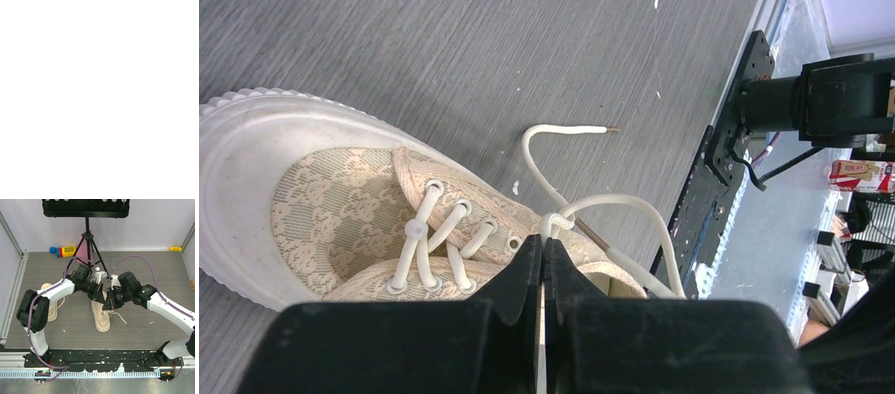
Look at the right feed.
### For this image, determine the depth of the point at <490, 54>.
About 0.229 m

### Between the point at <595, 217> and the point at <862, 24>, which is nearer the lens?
The point at <595, 217>

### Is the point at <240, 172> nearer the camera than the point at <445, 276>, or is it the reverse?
The point at <240, 172>

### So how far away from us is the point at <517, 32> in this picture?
About 0.240 m

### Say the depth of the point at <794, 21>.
About 0.534 m

